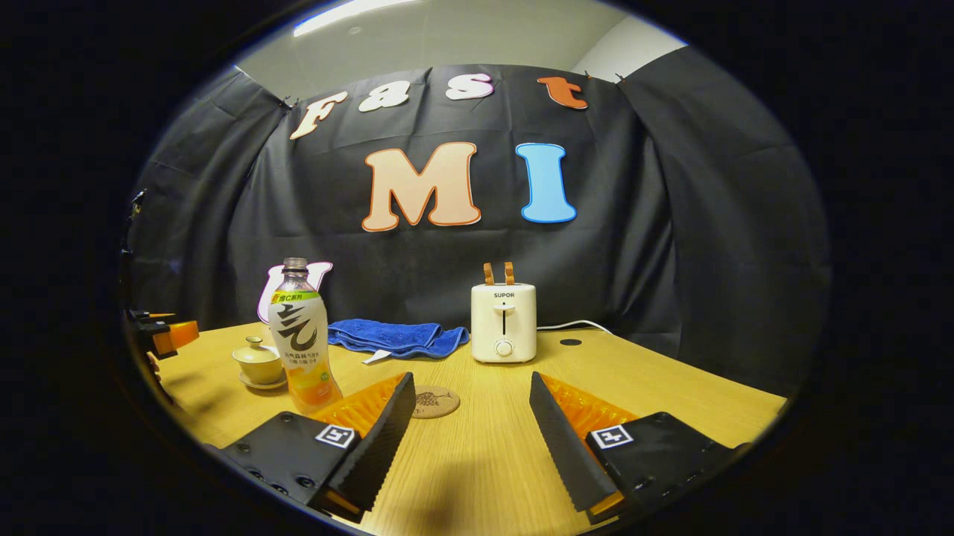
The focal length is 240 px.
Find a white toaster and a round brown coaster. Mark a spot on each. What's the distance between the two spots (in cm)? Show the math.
White toaster: at (501, 302), depth ≈ 46.0 cm
Round brown coaster: at (438, 400), depth ≈ 30.2 cm
Gap in the image plane ≈ 18.0 cm
Depth gap = 46.0 − 30.2 = 15.8 cm
Straight-line distance = √(gap in the image plane² + depth gap²) = √(18.0² + 15.8²) = 24.0 cm
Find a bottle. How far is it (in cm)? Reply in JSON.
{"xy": [296, 310], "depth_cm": 18.4}
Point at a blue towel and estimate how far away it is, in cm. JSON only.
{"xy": [366, 336], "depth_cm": 55.3}
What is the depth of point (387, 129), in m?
0.717
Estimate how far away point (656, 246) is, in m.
0.652
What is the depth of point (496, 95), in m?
0.698
